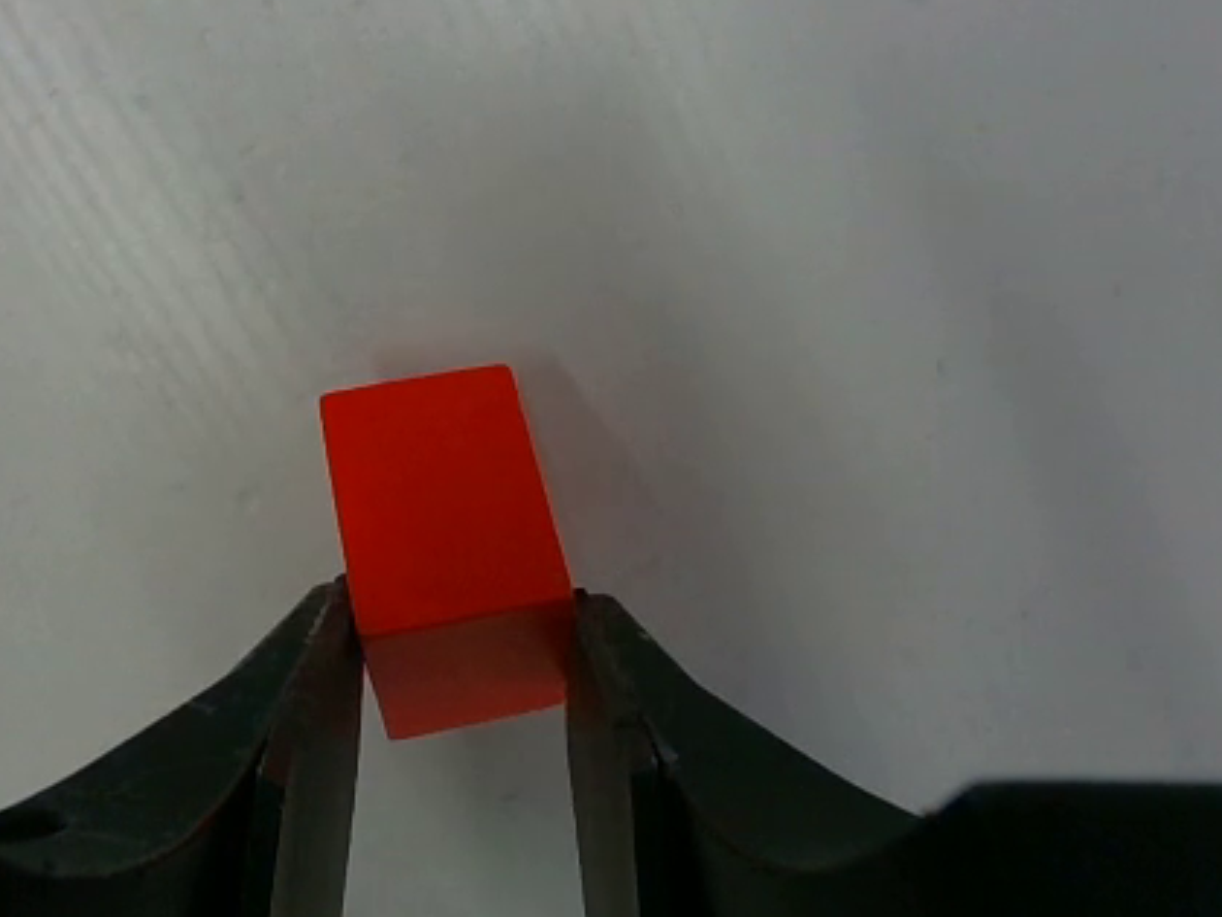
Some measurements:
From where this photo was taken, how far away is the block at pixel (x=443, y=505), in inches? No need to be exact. approx. 5 in
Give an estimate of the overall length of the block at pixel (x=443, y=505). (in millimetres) approx. 47 mm
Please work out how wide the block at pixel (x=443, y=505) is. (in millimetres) approx. 25 mm
